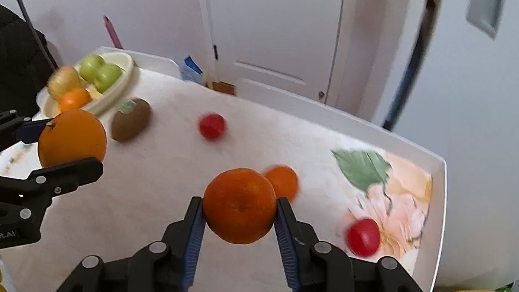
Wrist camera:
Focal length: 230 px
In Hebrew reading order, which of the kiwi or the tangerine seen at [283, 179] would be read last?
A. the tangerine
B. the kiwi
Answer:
B
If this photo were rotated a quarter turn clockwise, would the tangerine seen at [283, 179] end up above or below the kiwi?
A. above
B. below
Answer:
B
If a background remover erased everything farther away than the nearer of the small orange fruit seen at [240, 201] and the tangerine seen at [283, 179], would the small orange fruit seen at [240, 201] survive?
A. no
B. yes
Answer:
B
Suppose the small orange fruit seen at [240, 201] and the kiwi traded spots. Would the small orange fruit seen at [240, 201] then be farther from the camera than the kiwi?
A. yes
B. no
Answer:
A
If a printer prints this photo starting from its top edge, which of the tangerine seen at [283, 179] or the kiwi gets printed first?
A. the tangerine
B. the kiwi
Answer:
B
